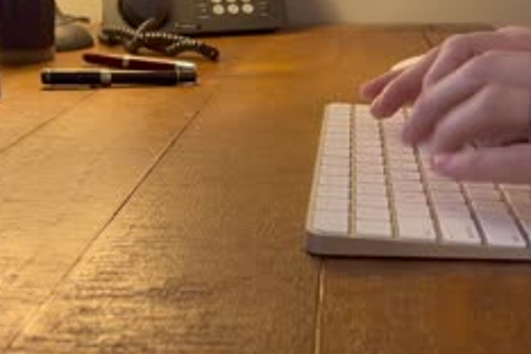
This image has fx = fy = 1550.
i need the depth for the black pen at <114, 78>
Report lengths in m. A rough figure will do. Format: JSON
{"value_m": 1.2}
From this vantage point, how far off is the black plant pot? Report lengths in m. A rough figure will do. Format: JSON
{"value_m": 1.3}
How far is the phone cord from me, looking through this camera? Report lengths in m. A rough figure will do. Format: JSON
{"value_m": 1.4}
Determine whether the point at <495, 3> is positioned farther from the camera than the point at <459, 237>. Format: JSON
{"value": true}
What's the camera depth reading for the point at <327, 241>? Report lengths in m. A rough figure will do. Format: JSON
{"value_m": 0.8}
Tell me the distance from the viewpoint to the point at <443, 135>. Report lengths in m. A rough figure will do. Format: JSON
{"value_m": 0.9}
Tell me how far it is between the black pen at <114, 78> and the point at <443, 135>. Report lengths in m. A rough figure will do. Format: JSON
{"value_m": 0.4}
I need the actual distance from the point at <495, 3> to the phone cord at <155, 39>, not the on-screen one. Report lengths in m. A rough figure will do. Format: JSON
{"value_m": 0.5}
